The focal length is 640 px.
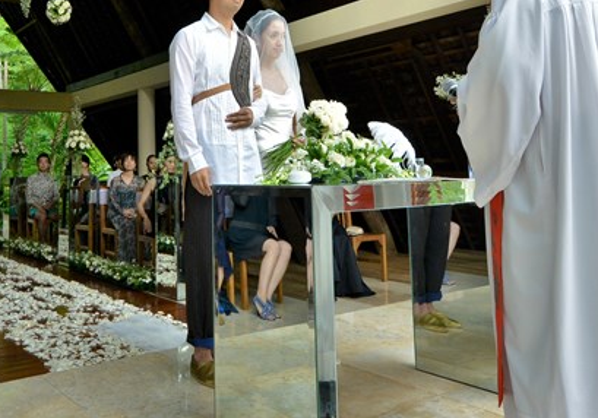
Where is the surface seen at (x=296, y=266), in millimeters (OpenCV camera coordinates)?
(-21, 168, 2073)

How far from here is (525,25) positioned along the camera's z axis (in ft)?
6.02

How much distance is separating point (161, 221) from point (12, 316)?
3578mm

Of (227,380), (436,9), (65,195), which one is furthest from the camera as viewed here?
(65,195)

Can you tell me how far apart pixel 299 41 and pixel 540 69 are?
670cm

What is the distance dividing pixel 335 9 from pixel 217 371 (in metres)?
6.21

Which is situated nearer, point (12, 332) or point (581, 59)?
point (581, 59)

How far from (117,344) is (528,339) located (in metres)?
2.60

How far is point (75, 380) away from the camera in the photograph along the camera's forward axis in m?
3.05

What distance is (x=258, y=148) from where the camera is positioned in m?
3.12

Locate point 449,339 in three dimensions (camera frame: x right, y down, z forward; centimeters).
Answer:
(68, 58, 323)

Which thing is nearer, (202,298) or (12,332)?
(202,298)

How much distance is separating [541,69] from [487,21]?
214 millimetres

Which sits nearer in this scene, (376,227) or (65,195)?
(376,227)

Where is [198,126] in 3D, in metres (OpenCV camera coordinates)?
(-0.49, -0.40, 2.97)

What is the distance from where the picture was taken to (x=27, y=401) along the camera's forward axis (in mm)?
2771

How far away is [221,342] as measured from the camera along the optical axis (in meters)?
2.40

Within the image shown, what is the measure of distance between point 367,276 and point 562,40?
16.2ft

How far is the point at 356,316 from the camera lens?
15.1ft

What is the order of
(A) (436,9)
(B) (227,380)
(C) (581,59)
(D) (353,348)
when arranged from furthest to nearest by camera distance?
1. (A) (436,9)
2. (D) (353,348)
3. (B) (227,380)
4. (C) (581,59)

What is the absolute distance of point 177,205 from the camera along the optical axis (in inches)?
237

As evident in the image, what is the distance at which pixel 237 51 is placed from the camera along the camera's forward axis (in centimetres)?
286

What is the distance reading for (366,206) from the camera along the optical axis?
7.22ft
